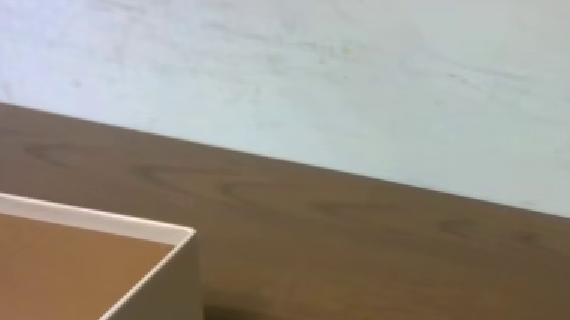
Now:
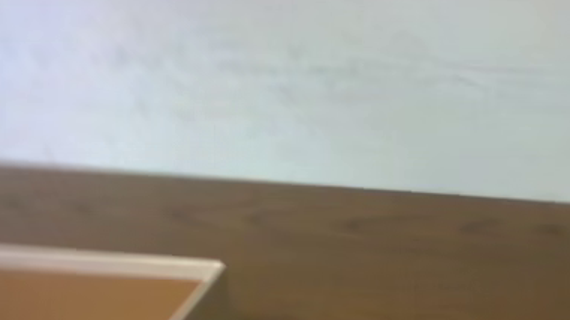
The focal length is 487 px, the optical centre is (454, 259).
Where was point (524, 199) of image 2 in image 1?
[502, 203]
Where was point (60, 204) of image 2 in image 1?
[16, 145]
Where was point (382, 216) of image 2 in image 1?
[359, 202]
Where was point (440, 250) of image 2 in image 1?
[414, 244]
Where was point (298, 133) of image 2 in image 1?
[282, 107]
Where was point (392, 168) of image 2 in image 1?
[375, 155]
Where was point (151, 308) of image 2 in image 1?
[112, 268]
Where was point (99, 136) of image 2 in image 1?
[68, 80]
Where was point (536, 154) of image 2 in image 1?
[519, 161]
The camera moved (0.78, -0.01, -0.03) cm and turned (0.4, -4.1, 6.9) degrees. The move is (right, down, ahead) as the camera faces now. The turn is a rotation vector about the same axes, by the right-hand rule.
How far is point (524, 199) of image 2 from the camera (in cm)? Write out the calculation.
Match in image 1: (502, 203)
Lens distortion: small
Corrected for the turn = (502, 203) rotated by (-0.4, 4.1, -6.9) degrees = (530, 198)
Parallax in x = 530 - 524 = 6 px, too small to triangulate
Depth: about 60.4 cm
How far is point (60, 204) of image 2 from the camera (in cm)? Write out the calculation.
Match in image 1: (16, 145)
Lens distortion: too large to triangulate
Depth: about 53.9 cm
